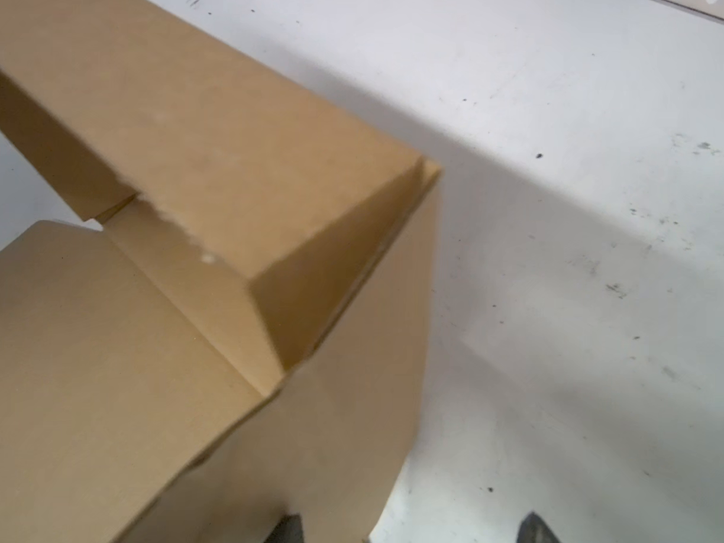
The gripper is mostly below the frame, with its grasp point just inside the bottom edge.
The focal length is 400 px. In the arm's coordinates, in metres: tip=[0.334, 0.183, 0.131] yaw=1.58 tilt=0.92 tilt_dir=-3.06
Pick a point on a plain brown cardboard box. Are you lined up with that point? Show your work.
Plain brown cardboard box: at (161, 382)
Spot straight below the gripper: (428, 521)
Offset right in the image ~ -0.158 m
Offset up in the image ~ 0.071 m
Image right, in the arm's axes = (cos(yaw), sin(yaw)) = (cos(1.58), sin(1.58)) = (-0.009, 1.000)
Image up, in the arm's axes = (-sin(yaw), cos(yaw)) = (-1.000, -0.009)
Move = offset right * image right + offset up * image up = -0.158 * (-0.009, 1.000) + 0.071 * (-1.000, -0.009) = (-0.070, -0.159) m
Goal = tip + move = (0.334, 0.183) + (-0.070, -0.159) = (0.264, 0.024) m
Length of the move = sqrt((-0.070)**2 + (-0.159)**2) = 0.174 m
Lined up (within 0.02 m)? 0.174 >= 0.02, so no
